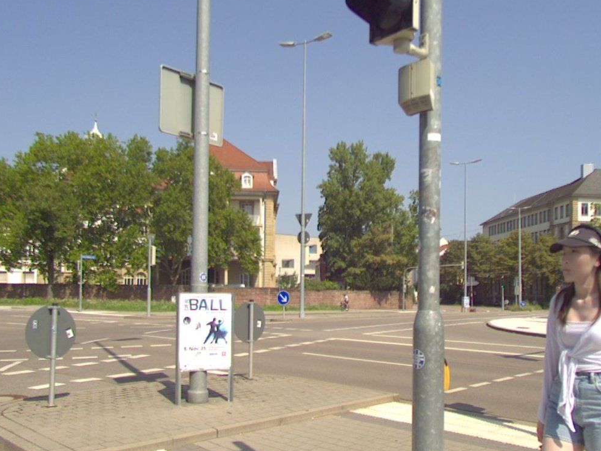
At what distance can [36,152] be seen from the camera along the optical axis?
2550 inches

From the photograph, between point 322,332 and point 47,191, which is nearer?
point 322,332

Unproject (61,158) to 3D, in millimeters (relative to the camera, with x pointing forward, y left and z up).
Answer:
(65186, 25538, 6948)

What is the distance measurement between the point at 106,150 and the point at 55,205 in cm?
2097

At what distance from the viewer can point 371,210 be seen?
79.5m

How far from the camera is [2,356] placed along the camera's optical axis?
1354 cm

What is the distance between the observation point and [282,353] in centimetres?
1381

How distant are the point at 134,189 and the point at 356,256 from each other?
29217 millimetres

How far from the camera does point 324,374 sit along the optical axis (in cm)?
1032

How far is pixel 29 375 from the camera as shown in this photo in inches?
409

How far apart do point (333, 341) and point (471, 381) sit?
7326 mm

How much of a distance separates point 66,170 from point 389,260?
3946cm

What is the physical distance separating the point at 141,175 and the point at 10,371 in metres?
56.4

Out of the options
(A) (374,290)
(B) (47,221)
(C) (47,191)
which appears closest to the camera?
(B) (47,221)

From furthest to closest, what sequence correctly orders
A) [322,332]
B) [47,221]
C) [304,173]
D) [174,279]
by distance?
[174,279] → [47,221] → [304,173] → [322,332]

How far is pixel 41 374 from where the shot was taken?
10.4 metres

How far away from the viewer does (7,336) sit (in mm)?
18733

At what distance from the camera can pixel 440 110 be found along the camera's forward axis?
3060 mm

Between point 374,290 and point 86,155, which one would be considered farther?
point 374,290

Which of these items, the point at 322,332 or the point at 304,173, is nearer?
the point at 322,332

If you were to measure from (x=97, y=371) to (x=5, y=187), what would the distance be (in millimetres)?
65164

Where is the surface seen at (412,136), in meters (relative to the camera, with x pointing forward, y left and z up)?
(3.00, -0.55, 0.42)

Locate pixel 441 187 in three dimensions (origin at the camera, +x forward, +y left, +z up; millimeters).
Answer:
(2984, -686, 177)
